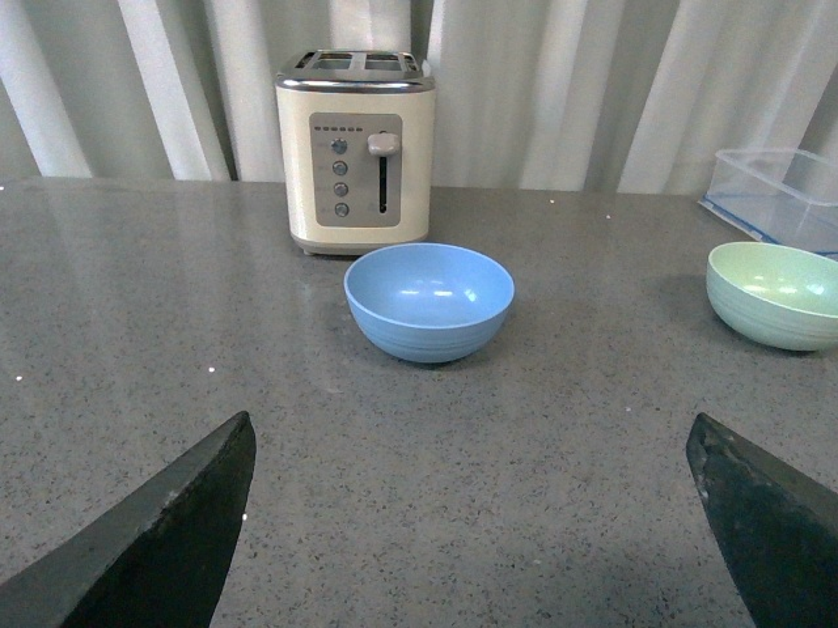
<question>How much more must the gripper move forward for its fingers to be level with the blue bowl at (431, 301) in centimeters?</question>
<answer>Approximately 34.6cm.</answer>
